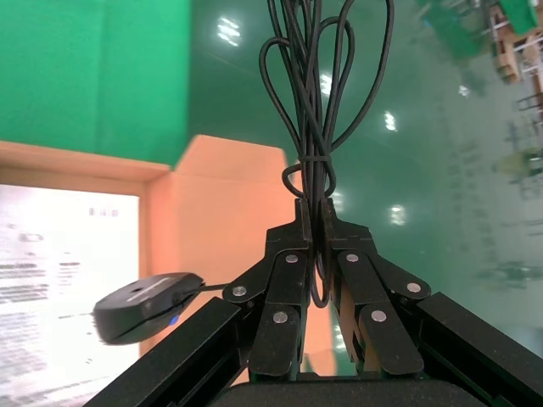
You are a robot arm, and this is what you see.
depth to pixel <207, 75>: 54.9 centimetres
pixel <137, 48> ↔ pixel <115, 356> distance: 36.1 centimetres
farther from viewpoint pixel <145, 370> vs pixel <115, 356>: Pixel <115, 356>
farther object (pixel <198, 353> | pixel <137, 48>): Pixel <137, 48>
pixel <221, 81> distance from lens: 56.6 centimetres
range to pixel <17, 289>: 33.6 centimetres
